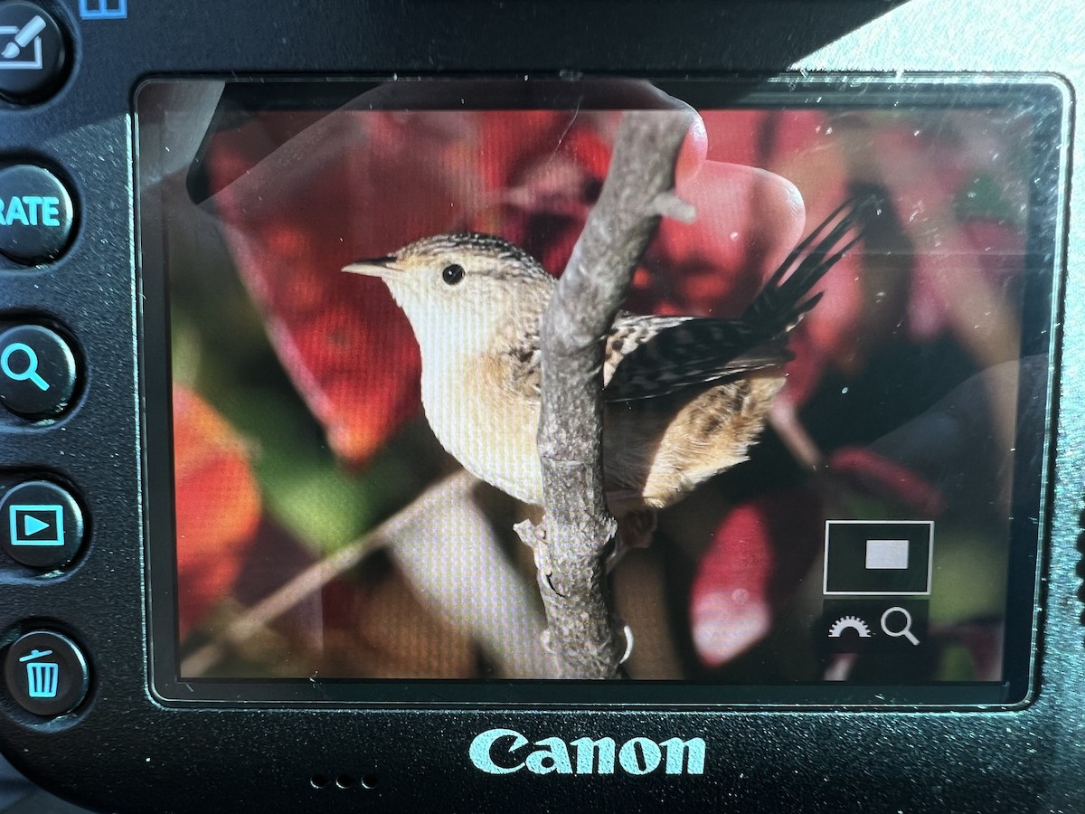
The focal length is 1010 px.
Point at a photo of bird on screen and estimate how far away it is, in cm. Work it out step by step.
Pixel: (660, 418)
Edges: (178, 418), (1011, 359)
Size in pixels = sqrt((1011 - 178)^2 + (418 - 359)^2) = 835 px
True size: about 6.8 cm
Distance = focal length * true size / size in pixels = 1010 * 6.8 / 835 = 8.2 cm
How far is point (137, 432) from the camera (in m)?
0.083
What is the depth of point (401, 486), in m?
0.083
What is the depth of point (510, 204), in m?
0.081
